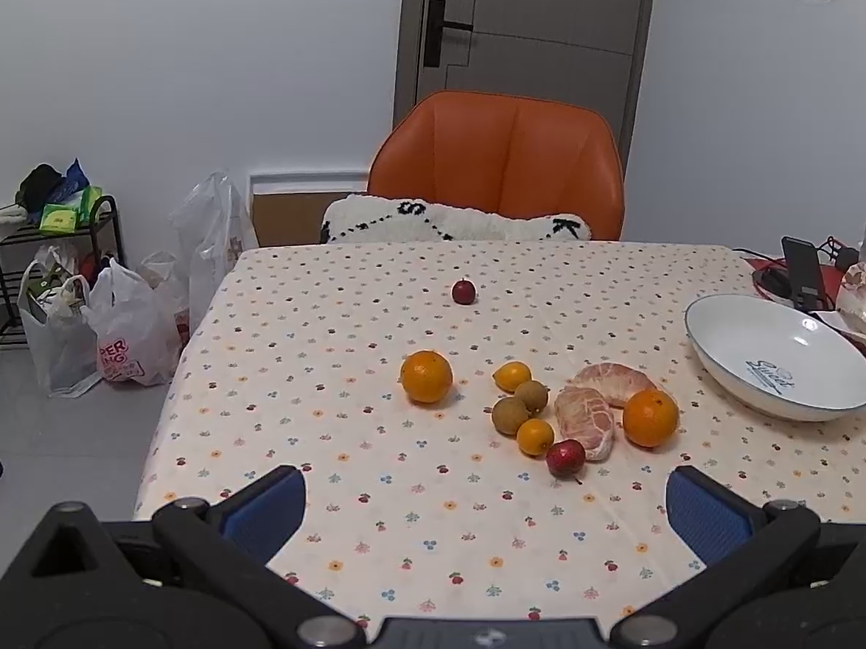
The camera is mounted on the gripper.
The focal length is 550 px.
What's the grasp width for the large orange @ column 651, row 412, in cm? Roughly 4.2 cm.
